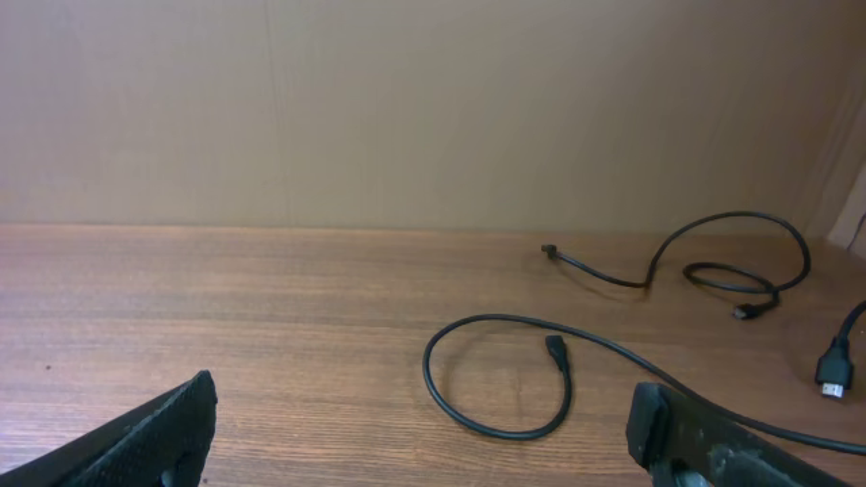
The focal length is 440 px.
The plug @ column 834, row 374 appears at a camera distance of 35.5 centimetres.
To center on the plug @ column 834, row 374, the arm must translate right.
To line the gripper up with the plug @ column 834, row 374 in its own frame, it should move 32.9 centimetres right and 17.4 centimetres down.
